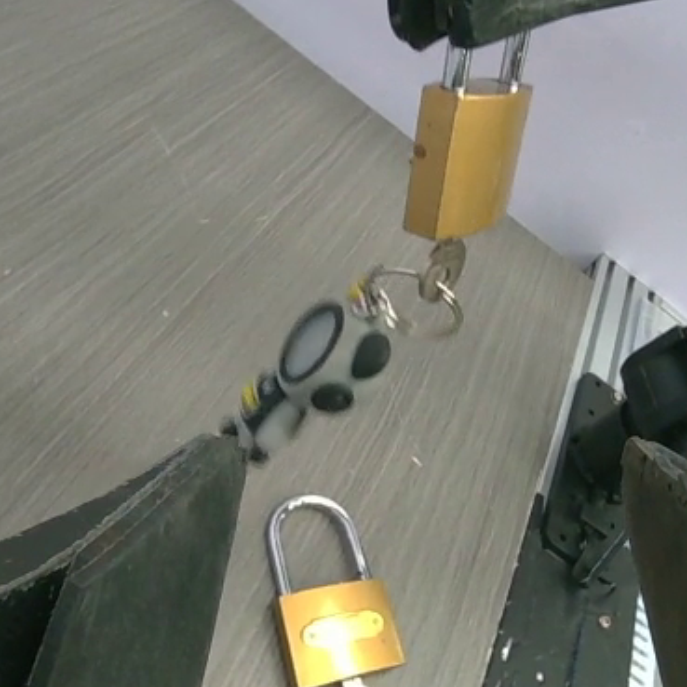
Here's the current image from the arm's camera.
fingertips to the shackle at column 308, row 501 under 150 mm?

No

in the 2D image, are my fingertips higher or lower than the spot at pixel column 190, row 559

Higher

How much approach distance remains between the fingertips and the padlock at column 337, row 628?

0.060 m

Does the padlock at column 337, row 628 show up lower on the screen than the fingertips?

Yes

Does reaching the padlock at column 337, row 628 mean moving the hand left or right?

Left

